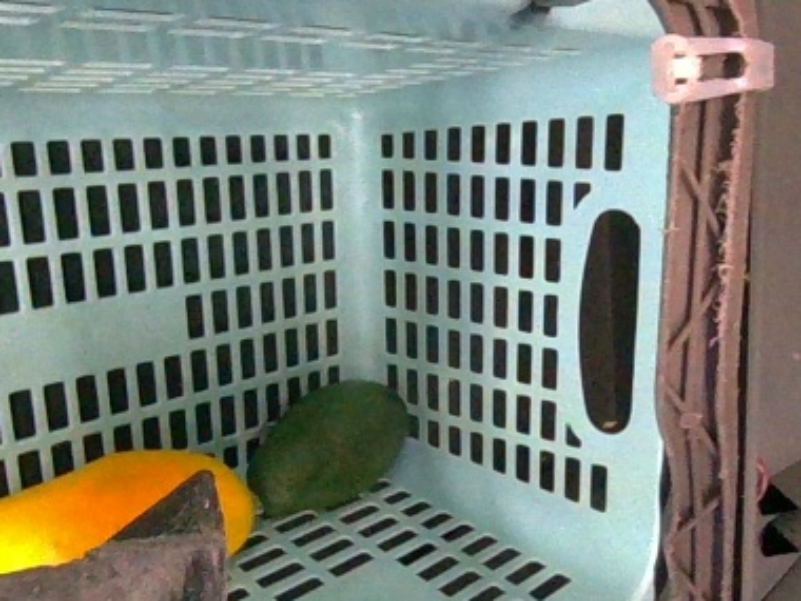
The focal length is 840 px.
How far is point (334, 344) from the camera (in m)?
0.469
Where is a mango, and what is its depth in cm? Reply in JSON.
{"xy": [76, 511], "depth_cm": 34.1}
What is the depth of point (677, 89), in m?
0.147
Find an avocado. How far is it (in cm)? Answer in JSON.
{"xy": [329, 441], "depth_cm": 42.9}
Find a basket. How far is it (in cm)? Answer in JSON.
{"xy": [498, 218], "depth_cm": 41.5}
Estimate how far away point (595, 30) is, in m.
0.289
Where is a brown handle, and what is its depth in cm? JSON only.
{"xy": [700, 237], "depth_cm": 15.6}
